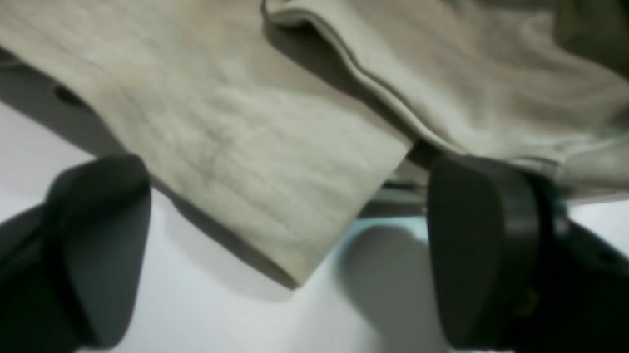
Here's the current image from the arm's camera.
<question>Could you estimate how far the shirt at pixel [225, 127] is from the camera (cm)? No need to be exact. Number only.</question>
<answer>13</answer>
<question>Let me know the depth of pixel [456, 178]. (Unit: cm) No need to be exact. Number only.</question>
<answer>9</answer>
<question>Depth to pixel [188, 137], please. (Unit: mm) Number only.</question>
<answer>131</answer>
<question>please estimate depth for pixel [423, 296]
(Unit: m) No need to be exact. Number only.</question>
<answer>0.13</answer>
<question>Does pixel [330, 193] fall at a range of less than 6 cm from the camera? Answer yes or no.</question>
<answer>No.</answer>
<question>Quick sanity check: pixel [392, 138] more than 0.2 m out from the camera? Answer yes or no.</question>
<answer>No.</answer>
